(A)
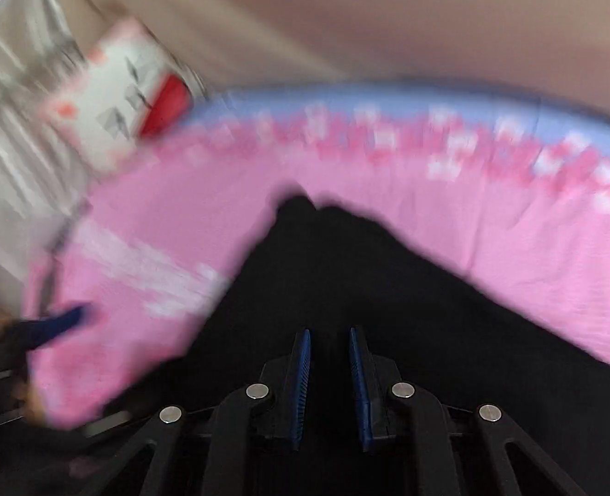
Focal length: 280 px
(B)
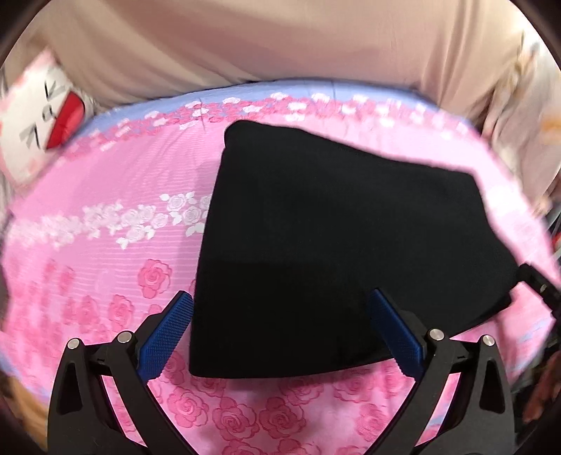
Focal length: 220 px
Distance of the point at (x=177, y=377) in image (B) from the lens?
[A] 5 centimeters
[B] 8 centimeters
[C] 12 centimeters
[C] 12 centimeters
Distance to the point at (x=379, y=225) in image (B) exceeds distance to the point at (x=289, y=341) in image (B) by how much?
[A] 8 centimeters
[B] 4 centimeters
[B] 4 centimeters
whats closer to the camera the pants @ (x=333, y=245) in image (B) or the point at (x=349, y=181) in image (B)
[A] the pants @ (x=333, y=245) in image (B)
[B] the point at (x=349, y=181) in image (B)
[A] the pants @ (x=333, y=245) in image (B)
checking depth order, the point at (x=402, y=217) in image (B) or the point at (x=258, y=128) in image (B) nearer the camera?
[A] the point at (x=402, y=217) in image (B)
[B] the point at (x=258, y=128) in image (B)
[A] the point at (x=402, y=217) in image (B)
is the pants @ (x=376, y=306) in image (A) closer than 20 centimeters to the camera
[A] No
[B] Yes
[B] Yes
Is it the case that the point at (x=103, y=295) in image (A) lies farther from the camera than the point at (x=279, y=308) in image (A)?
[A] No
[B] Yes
[B] Yes
